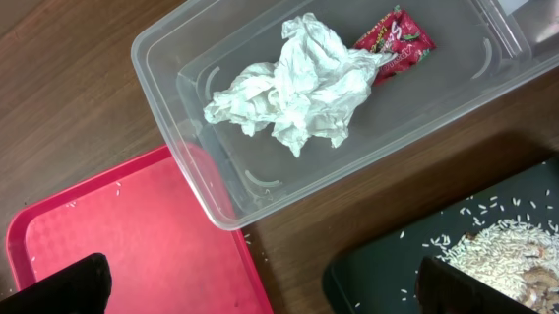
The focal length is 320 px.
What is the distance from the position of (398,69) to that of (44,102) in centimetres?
42.6

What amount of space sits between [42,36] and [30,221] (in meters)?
0.240

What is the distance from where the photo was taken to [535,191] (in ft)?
1.021

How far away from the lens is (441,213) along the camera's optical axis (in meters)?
0.322

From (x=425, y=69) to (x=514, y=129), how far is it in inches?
3.98

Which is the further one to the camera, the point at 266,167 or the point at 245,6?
the point at 266,167

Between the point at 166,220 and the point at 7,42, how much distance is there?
1.073 feet

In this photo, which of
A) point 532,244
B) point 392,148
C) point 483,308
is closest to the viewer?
point 483,308

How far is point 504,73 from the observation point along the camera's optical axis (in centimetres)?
31.2

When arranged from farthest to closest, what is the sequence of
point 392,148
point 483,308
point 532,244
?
point 532,244
point 392,148
point 483,308

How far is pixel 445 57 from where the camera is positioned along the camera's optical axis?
322 mm

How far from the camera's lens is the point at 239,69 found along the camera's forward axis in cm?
35.1

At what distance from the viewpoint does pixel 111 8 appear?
0.380 m

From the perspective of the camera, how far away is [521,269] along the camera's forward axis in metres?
0.310

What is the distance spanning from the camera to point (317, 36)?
0.307m

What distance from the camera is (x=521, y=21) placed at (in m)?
0.288

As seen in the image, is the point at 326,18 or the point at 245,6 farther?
the point at 326,18

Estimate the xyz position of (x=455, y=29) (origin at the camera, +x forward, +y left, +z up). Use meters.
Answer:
(0.320, -0.173, 0.126)

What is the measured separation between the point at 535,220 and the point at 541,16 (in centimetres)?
18.2

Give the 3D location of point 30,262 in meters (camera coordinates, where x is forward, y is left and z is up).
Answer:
(0.391, 0.320, -0.135)

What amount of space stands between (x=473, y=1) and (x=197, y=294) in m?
0.419

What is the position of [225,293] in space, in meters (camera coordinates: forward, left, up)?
(0.354, 0.060, -0.152)
